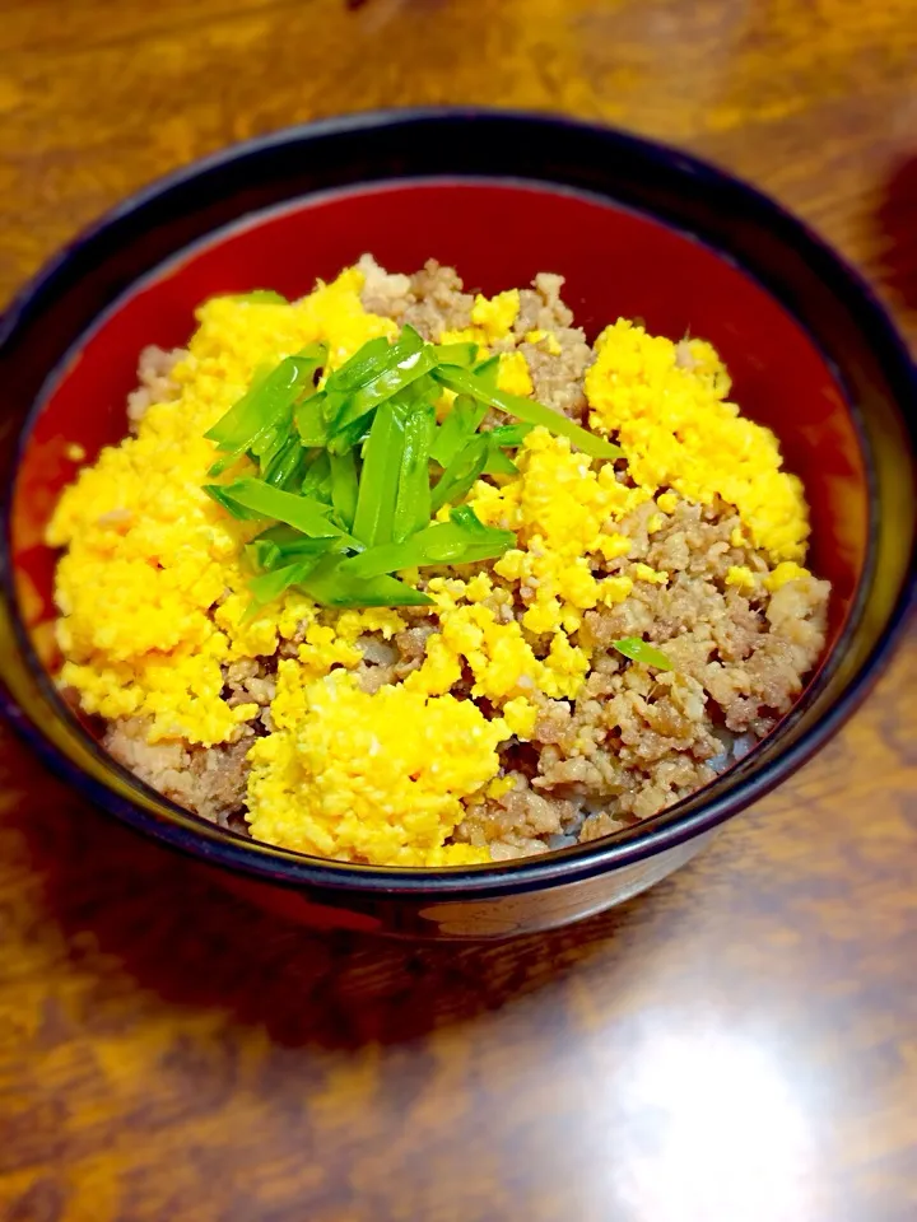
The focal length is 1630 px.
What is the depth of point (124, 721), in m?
0.237
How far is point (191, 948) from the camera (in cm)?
25.4
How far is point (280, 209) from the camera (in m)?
0.258
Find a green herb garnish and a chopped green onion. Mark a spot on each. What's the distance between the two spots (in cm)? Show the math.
Green herb garnish: at (376, 469), depth ~ 24.1 cm
Chopped green onion: at (525, 410), depth ~ 24.7 cm
Difference across the image ~ 2.4 cm
Depth difference = 24.7 - 24.1 = 0.6 cm
Straight-line distance = sqrt(difference across the image**2 + depth difference**2) = sqrt(2.4**2 + 0.6**2) = 2.5 cm
